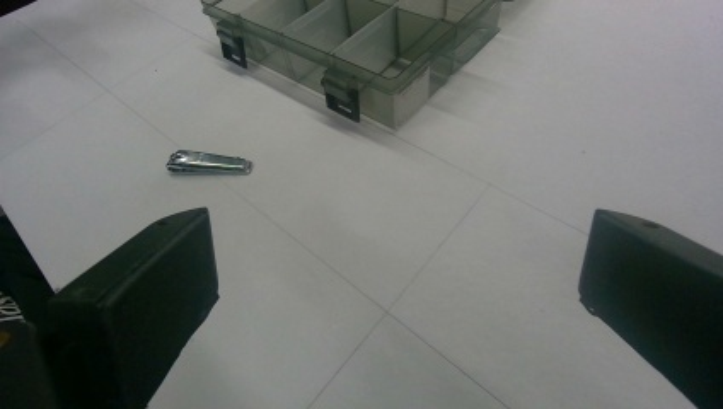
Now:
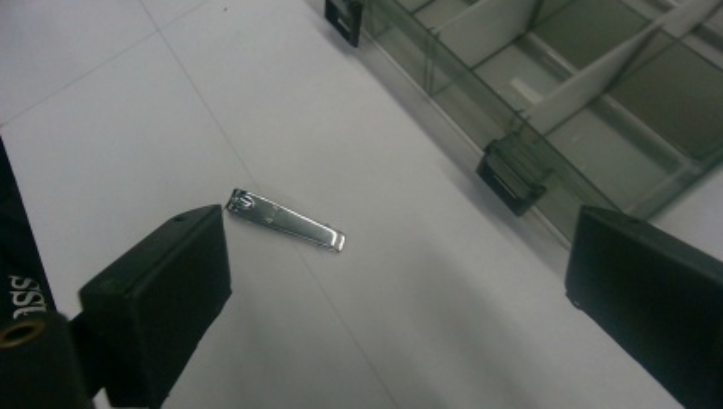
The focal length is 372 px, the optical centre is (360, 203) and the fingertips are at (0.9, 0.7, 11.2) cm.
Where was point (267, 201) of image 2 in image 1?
[194, 152]
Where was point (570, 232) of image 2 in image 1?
[391, 121]
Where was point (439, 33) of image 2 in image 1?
[283, 32]
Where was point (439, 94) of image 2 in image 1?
[302, 79]
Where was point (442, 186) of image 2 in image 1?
[310, 124]
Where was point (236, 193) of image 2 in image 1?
[173, 155]
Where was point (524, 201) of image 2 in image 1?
[354, 110]
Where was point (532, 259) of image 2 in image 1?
[372, 144]
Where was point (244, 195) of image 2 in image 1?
[178, 153]
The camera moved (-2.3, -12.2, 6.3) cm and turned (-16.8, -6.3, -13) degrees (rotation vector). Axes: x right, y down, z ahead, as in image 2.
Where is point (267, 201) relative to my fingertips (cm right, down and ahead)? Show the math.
In image 1: (194, 152)
Lens distortion: small
Without the rotation = (194, 152) rotated by (16.8, 6.3, 13) degrees = (256, 3)
Parallax in y = 3 - 201 = -198 px
Pixels from centre = 3 - 203 = -200 px
Depth = (focal length · move down - pixels from centre · move ahead) / parallax = (372 · (-12.2) - (-200) · 6.3) / (-198) = (-4538.4 - (-1260)) / (-198) = -3278.4 / (-198) = 16.6 cm
Right of the camera = (x - centre x) · depth / focal length = (267 - 360) · 16.6 / 372 = -4.2 cm
Down from the camera = (y - centre y) · depth / focal length = (201 - 203) · 16.6 / 372 = -0.1 cm
From the fingertips = (right, down, depth) - fingertips = (-4.2, -0.1, 16.6) - (0.9, 0.7, 11.2) = (-5.1, -0.8, 5.4) cm
Is that point where the fingertips would close? no
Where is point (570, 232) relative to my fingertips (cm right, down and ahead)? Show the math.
In image 1: (391, 121)
Lens distortion: small
Without the rotation = (391, 121) rotated by (16.8, 6.3, 13) degrees = (473, 9)
Parallax in y = 9 - 232 = -223 px
Pixels from centre = 9 - 203 = -194 px
Depth = (focal length · move down - pixels from centre · move ahead) / parallax = (372 · (-12.2) - (-194) · 6.3) / (-223) = (-4538.4 - (-1222.2)) / (-223) = -3316.2 / (-223) = 14.9 cm
Right of the camera = (x - centre x) · depth / focal length = (570 - 360) · 14.9 / 372 = 8.4 cm
Down from the camera = (y - centre y) · depth / focal length = (232 - 203) · 14.9 / 372 = 1.2 cm
From the fingertips = (right, down, depth) - fingertips = (8.4, 1.2, 14.9) - (0.9, 0.7, 11.2) = (7.5, 0.5, 3.7) cm
Is that point where the fingertips would close? no
